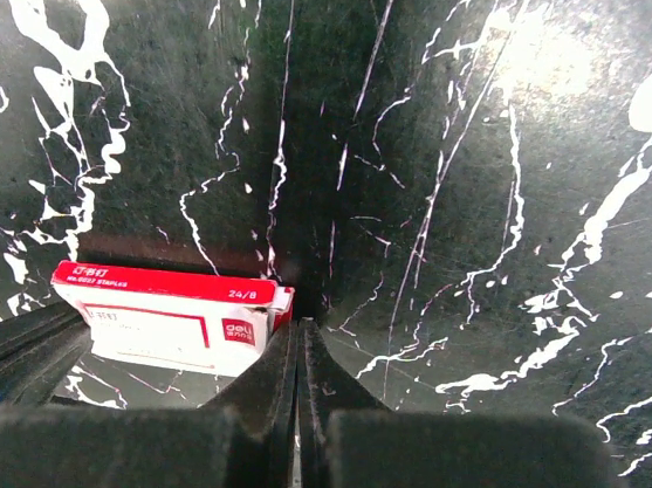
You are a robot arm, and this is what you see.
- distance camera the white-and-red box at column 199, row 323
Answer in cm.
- 13.9cm.
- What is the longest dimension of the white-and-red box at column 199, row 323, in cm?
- 6.3cm.
